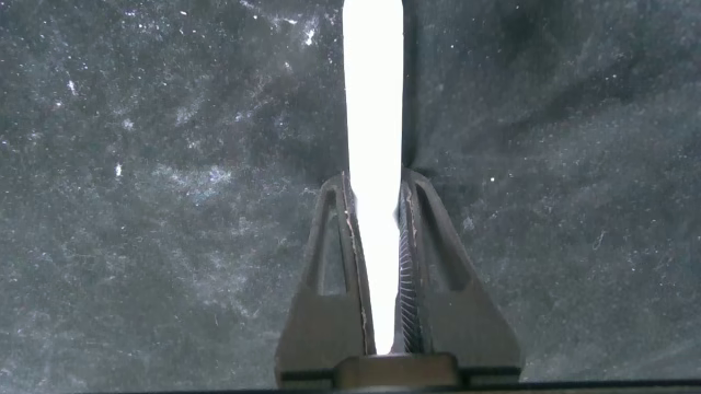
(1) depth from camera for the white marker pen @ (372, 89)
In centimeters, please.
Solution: Roughly 9.8cm from the viewpoint.
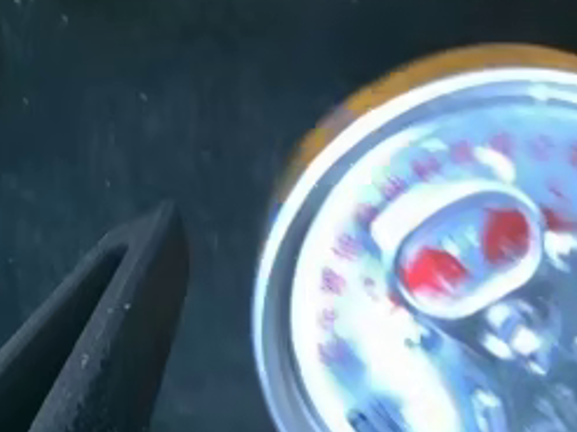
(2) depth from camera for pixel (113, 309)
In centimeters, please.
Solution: Roughly 10.5cm from the viewpoint.
